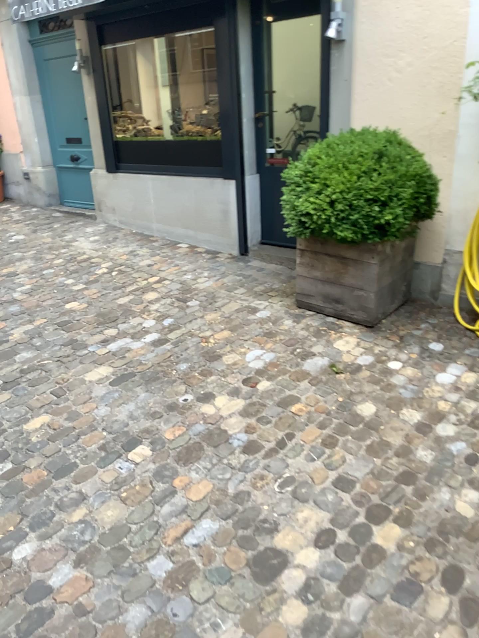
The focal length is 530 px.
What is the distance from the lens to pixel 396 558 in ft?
5.76

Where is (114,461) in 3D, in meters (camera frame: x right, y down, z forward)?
(-0.52, 0.63, 2.21)

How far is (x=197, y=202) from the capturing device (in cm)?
480

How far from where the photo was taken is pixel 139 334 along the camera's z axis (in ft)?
10.8

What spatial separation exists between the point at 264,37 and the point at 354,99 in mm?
1224

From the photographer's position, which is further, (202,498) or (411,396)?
(411,396)

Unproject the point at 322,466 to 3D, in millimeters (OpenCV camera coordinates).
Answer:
(342, 633, 2168)

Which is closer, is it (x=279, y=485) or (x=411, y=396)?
(x=279, y=485)

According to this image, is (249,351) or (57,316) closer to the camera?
(249,351)

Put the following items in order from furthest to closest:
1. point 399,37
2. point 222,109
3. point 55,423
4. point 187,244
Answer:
point 187,244
point 222,109
point 399,37
point 55,423

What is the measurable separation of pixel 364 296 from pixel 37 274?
2656 millimetres

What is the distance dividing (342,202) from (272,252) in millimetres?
1725

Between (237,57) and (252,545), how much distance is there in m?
3.70

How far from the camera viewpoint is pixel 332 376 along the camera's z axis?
2.80m

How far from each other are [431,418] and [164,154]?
141 inches

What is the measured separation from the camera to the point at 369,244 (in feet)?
10.2

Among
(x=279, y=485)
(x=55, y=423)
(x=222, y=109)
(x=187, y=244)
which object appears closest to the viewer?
(x=279, y=485)

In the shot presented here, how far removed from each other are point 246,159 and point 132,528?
3.31 metres

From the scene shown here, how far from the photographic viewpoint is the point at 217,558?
1766mm

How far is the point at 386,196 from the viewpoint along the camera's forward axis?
9.68ft

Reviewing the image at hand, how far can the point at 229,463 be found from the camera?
7.18 feet

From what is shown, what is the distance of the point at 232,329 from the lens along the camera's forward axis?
333 cm

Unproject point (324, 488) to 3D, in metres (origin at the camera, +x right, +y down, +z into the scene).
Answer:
(0.33, 0.69, 2.05)
